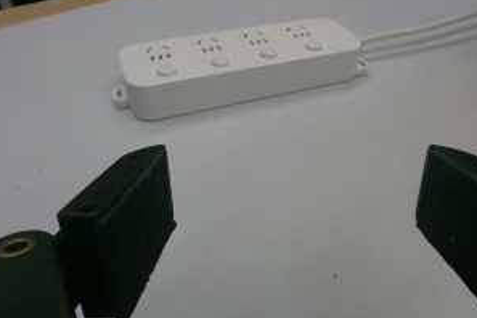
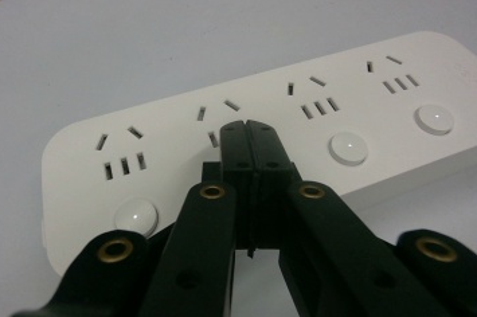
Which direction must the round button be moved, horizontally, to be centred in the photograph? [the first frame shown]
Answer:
right
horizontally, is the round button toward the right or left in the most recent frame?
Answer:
right
